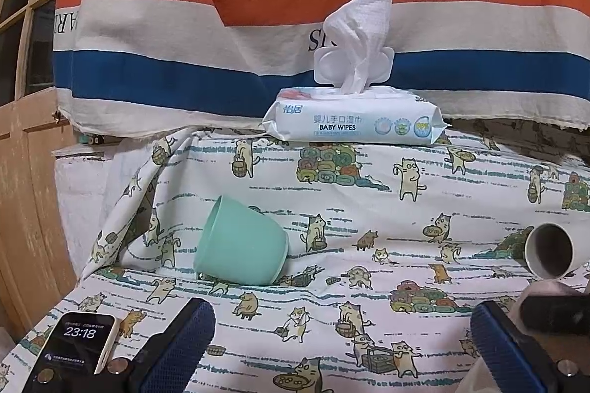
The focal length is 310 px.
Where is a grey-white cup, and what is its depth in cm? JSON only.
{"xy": [548, 251], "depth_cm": 38.8}
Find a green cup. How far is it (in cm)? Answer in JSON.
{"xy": [238, 241], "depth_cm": 30.6}
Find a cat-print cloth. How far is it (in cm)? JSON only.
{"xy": [342, 377], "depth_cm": 20.6}
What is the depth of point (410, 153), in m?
0.360
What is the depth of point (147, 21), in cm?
25.3
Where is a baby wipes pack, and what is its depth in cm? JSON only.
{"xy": [357, 123], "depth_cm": 33.4}
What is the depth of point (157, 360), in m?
0.062
